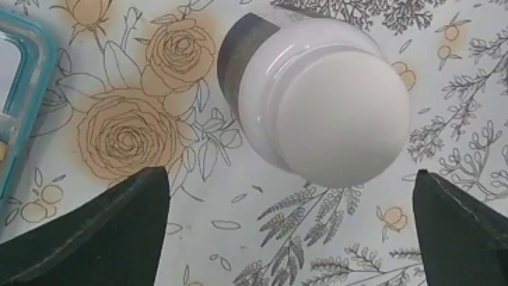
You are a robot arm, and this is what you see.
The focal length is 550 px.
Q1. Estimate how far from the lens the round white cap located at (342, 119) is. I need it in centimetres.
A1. 14.8 cm from the camera.

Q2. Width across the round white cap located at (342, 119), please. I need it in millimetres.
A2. 38 mm, roughly.

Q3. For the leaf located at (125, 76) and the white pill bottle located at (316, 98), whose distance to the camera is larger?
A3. The farther one is the leaf.

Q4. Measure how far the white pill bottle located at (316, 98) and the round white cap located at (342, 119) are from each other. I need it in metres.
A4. roughly 0.009 m

